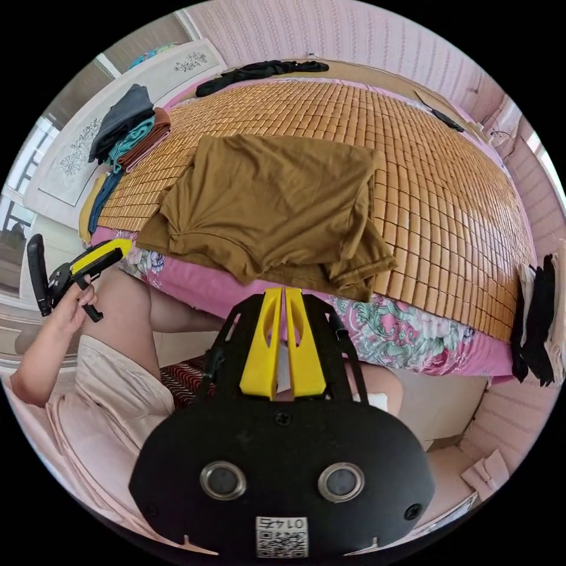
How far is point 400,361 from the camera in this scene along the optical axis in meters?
0.22

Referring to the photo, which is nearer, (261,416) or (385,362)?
(261,416)

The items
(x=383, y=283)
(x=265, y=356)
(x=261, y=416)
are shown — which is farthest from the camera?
(x=383, y=283)

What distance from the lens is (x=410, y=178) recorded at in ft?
0.76

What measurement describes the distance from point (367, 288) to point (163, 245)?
387 mm

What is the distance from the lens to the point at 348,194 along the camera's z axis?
0.24 m

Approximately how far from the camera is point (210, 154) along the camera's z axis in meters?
0.31

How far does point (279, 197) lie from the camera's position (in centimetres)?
25.6

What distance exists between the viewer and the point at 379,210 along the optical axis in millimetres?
232

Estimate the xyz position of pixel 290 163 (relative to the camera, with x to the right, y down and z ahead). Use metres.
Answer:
(0.013, -0.246, 0.270)

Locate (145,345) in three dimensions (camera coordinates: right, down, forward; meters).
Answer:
(-0.299, 0.124, 0.271)

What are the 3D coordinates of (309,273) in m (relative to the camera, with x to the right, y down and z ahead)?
(0.038, -0.021, 0.237)

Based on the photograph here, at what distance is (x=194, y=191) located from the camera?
0.29 m

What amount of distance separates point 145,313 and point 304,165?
49.1cm

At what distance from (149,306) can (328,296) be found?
439mm

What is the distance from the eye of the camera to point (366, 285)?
0.22m

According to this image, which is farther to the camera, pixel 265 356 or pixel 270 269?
pixel 270 269

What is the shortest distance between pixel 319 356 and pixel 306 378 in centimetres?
1.2

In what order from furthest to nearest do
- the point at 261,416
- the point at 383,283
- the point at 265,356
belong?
the point at 383,283 > the point at 265,356 > the point at 261,416

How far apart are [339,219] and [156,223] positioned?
0.39 m

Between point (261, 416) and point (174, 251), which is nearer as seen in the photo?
point (261, 416)

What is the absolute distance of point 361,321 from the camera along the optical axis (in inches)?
8.77

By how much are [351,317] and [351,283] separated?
49mm
